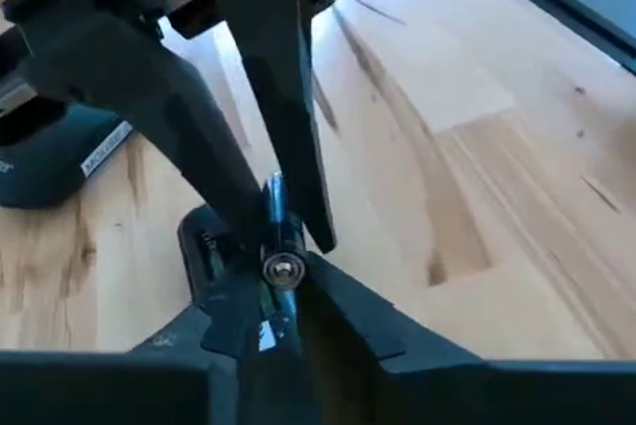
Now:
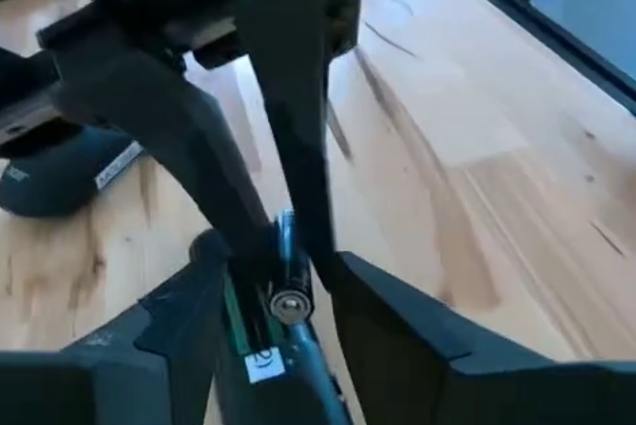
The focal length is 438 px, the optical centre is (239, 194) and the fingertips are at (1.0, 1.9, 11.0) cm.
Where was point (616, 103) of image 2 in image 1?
[605, 55]
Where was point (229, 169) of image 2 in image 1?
[213, 135]
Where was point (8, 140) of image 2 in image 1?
out of view
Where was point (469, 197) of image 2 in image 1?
[459, 162]
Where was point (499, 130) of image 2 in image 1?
[486, 91]
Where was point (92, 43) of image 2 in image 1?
[59, 12]
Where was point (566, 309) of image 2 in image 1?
[561, 267]
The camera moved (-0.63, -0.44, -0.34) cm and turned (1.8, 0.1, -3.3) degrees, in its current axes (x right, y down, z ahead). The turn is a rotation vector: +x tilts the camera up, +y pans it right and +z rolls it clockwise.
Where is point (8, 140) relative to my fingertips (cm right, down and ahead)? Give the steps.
Same point in image 1: out of view, so can't triangulate
Depth ≈ 15.2 cm
Right of the camera = (x − centre x) × depth / focal length = (8 − 239) × 15.2 / 438 = -8.0 cm
Down from the camera = (y − centre y) × depth / focal length = (140 − 194) × 15.2 / 438 = -1.9 cm
From the fingertips = (right, down, depth) − fingertips = (-8.0, -1.9, 15.2) − (1.0, 1.9, 11.0) = (-9.0, -3.8, 4.2) cm
Between the fingers? no
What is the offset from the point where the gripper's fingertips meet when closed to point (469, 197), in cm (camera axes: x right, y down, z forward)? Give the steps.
Same point in image 1: (459, 162)
Lens distortion: small
Without the rotation = (459, 162) rotated by (-1.8, -0.1, 3.3) degrees = (459, 188)
Parallax in x = 459 − 469 = -10 px
Pixels from centre = 459 − 239 = 220 px
Depth = (focal length × move right − pixels from centre × move ahead) / parallax = (438 × (-0.63) − 220 × (-0.34)) / (-10) = (-275.94 − (-74.8)) / (-10) = -201.14 / (-10) = 20.1 cm
Right of the camera = (x − centre x) × depth / focal length = (469 − 239) × 20.1 / 438 = 10.6 cm
Down from the camera = (y − centre y) × depth / focal length = (197 − 194) × 20.1 / 438 = 0.1 cm
From the fingertips = (right, down, depth) − fingertips = (10.6, 0.1, 20.1) − (1.0, 1.9, 11.0) = (9.6, -1.8, 9.1) cm
Between the fingers? no
